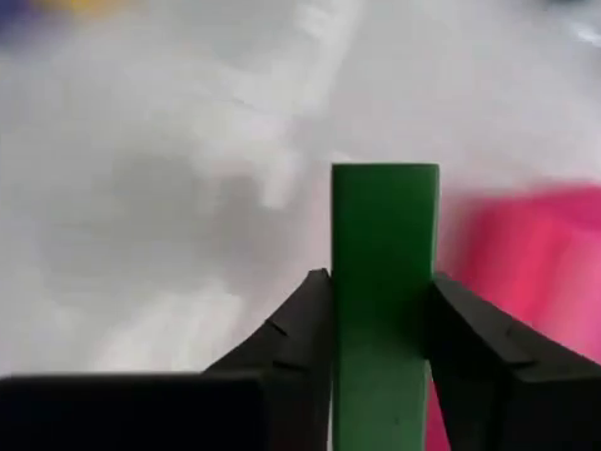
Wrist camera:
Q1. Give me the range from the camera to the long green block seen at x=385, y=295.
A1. Depth: 8.8 centimetres.

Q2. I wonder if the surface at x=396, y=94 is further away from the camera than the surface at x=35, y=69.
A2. Yep

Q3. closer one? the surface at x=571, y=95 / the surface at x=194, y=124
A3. It's the surface at x=194, y=124.

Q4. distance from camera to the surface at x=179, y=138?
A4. Around 17.0 centimetres.

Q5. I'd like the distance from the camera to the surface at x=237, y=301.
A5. The camera is 18.3 centimetres from the surface at x=237, y=301.

